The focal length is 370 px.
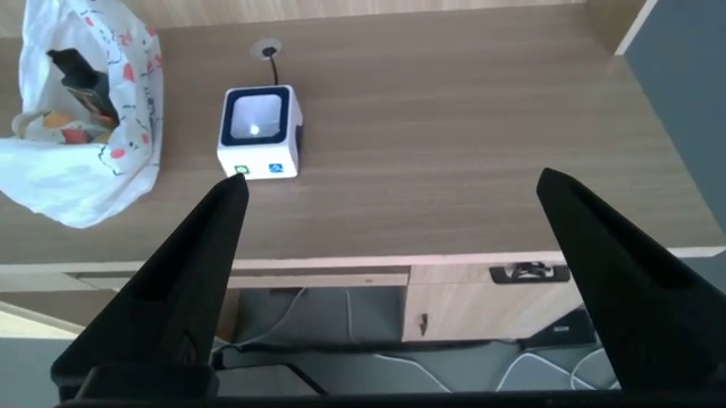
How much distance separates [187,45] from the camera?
67.0cm

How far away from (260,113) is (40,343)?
3.848 ft

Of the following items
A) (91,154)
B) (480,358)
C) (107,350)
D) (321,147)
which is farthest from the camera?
(480,358)

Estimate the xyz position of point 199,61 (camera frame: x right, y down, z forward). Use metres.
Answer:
(-0.284, -0.244, 0.642)

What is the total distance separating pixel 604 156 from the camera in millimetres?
485

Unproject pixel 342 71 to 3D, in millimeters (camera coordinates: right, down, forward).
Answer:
(-34, -212, 604)

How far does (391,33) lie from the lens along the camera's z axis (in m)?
0.650

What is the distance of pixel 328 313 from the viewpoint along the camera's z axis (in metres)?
1.072

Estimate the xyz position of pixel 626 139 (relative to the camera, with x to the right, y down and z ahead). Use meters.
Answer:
(0.353, -0.084, 0.496)

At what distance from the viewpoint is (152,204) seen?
1.585 ft

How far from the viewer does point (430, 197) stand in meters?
0.466

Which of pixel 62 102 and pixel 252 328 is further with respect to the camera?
pixel 252 328

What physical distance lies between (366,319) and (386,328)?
60mm

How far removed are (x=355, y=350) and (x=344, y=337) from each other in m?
0.049

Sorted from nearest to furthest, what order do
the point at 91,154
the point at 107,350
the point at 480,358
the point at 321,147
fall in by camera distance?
the point at 107,350 → the point at 91,154 → the point at 321,147 → the point at 480,358

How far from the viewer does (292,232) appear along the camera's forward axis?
0.449m

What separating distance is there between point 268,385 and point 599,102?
972mm

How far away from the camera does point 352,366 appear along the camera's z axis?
0.992m

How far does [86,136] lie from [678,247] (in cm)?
73.6

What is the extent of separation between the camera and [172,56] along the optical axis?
0.657m

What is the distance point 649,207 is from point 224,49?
0.686m

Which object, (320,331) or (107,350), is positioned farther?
(320,331)

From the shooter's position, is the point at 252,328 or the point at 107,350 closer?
the point at 107,350
